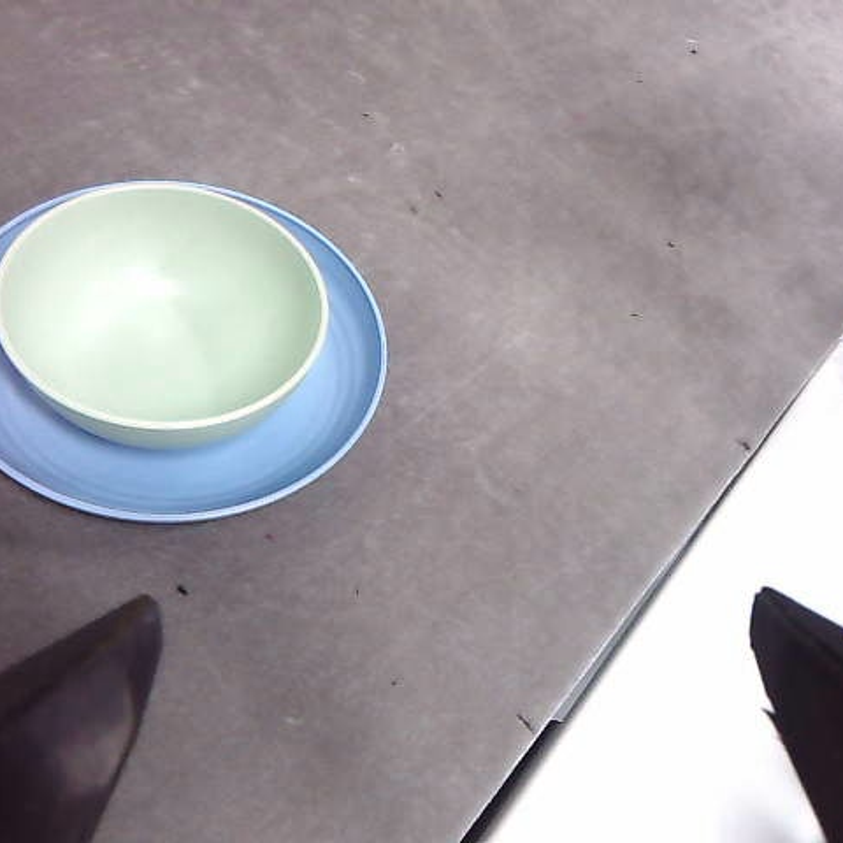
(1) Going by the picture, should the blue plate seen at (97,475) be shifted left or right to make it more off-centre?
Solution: left
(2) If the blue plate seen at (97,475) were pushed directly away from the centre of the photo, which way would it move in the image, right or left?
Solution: left
